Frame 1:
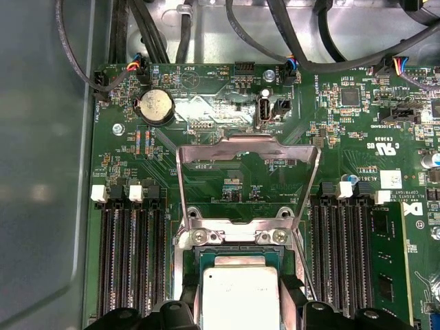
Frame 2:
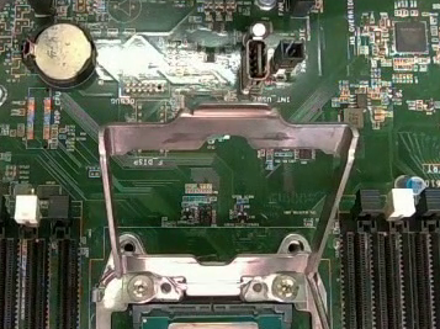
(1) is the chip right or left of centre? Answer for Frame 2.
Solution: right
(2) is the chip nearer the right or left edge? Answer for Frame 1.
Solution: right
